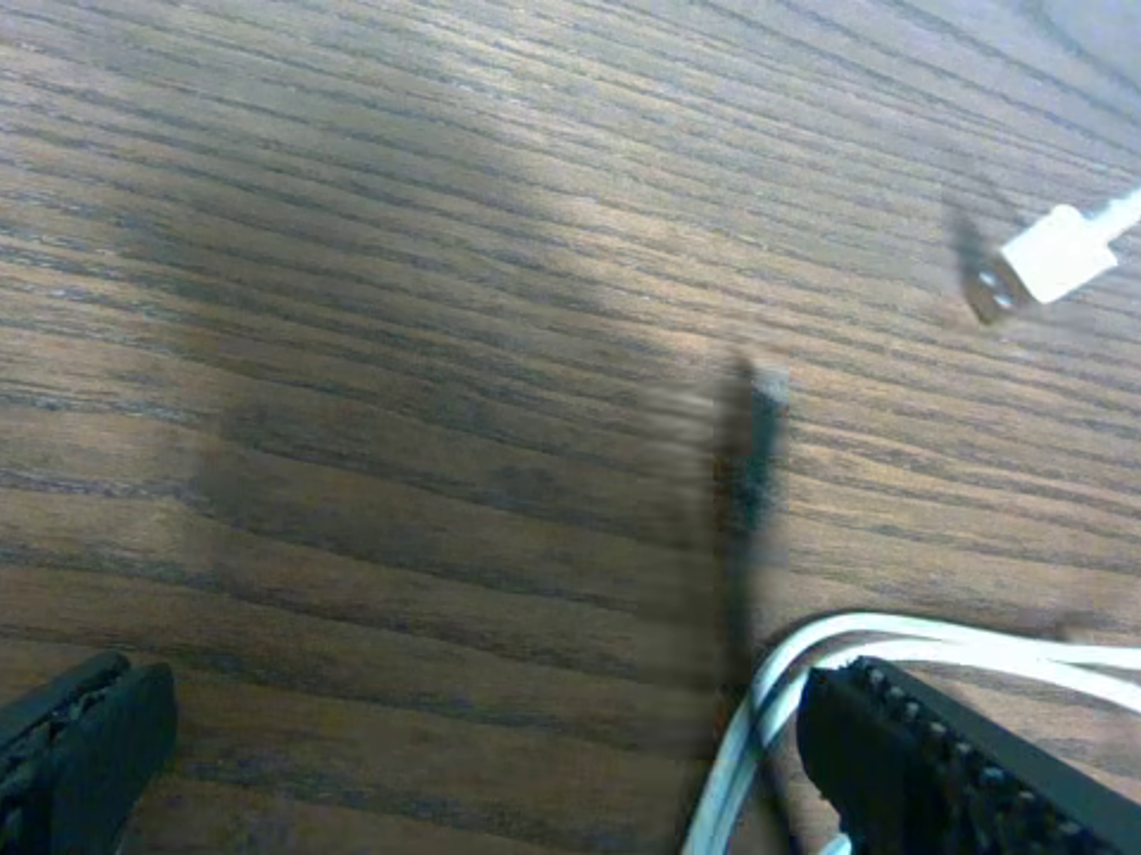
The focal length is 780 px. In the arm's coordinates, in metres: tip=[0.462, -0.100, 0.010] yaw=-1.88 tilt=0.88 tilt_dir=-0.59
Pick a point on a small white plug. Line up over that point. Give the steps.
Small white plug: at (1058, 257)
Going straight down, the gripper lands at: (440, 705)
Gap right in the picture ≈ 0.146 m
Gap up in the picture ≈ 0.103 m
Picture right, in the arm's axes = (cos(yaw), sin(yaw)) = (cos(-1.88), sin(-1.88)) = (-0.304, -0.953)
Picture up, in the arm's axes = (-sin(yaw), cos(yaw)) = (0.953, -0.304)
Move = gap right · picture right + gap up · picture up = 0.146 · (-0.304, -0.953) + 0.103 · (0.953, -0.304) = (0.054, -0.170) m
Goal = tip + move = (0.462, -0.100) + (0.054, -0.170) = (0.516, -0.270) m
Length of the move = √(0.054² + (-0.170)²) = 0.178 m
Lined up to begin with (within 0.02 m)? 0.178 ≥ 0.02, so no
